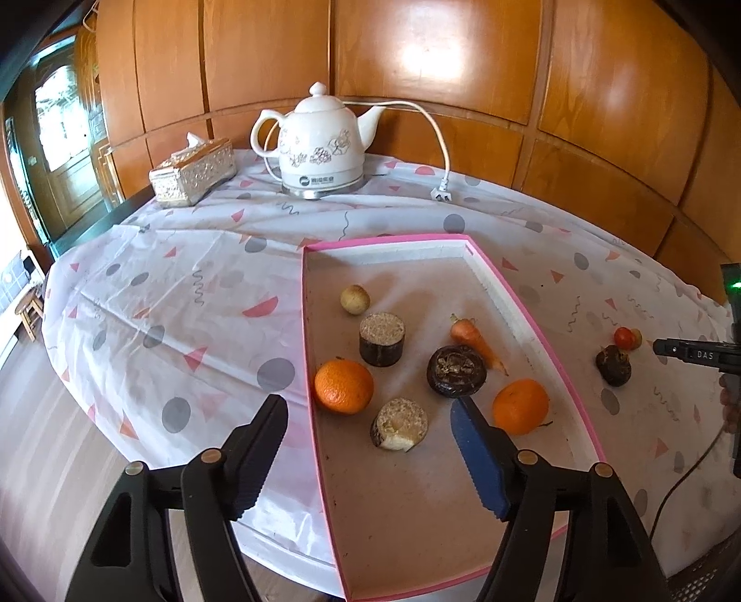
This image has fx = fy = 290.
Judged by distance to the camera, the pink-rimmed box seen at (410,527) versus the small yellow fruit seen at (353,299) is closer.
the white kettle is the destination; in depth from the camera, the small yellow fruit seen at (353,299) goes farther
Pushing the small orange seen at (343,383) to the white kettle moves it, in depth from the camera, farther
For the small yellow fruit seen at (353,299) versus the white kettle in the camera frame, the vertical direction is down.
